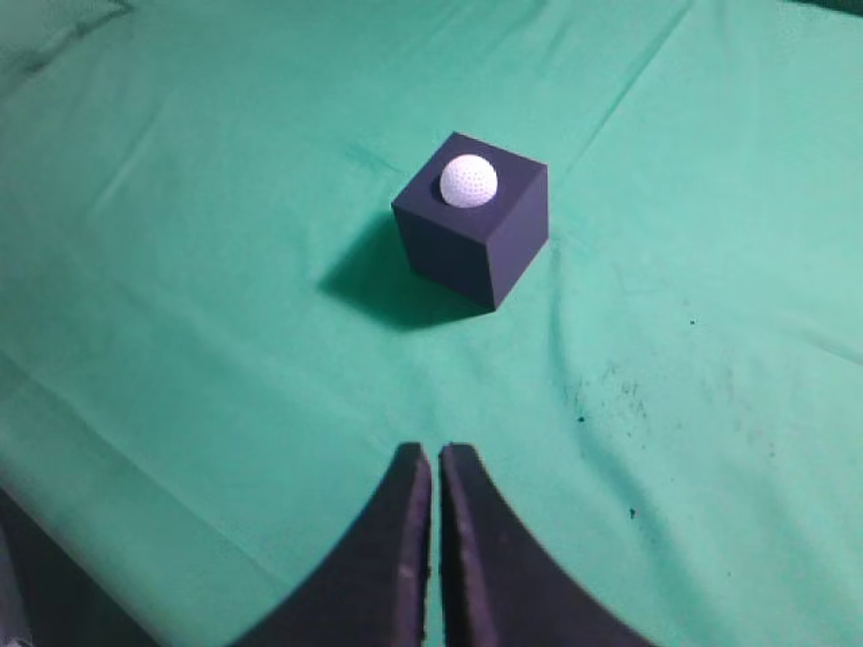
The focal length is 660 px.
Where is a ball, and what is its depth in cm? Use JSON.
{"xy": [471, 182], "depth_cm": 44.9}
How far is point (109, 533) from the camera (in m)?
0.452
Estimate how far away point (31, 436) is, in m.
0.512
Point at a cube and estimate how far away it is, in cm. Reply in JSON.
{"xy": [475, 243], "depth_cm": 43.9}
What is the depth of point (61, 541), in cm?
45.7
